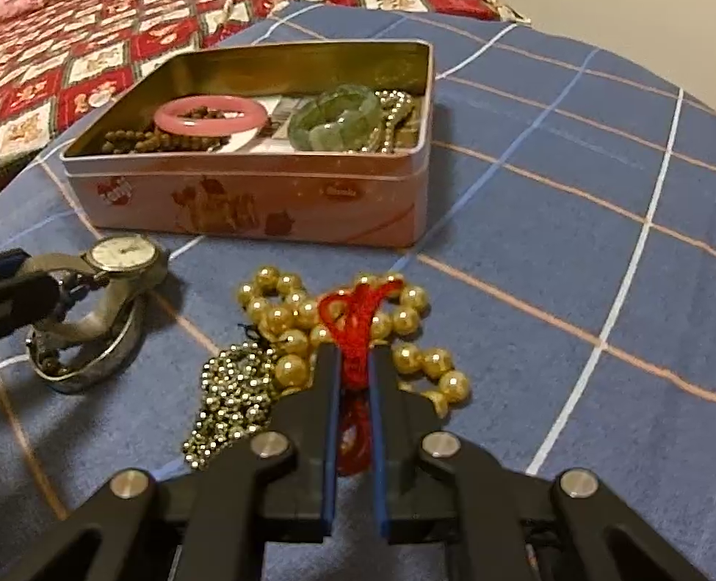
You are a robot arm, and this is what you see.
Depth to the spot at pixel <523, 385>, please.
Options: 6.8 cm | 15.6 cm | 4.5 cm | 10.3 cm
15.6 cm
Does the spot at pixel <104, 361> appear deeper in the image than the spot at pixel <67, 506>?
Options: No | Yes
Yes
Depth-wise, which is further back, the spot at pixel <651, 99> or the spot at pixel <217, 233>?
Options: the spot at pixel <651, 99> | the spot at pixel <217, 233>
the spot at pixel <651, 99>
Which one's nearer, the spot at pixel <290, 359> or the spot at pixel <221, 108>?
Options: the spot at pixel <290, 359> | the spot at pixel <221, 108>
the spot at pixel <290, 359>
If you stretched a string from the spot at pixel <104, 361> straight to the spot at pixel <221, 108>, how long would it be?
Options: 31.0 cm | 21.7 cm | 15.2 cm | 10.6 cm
21.7 cm
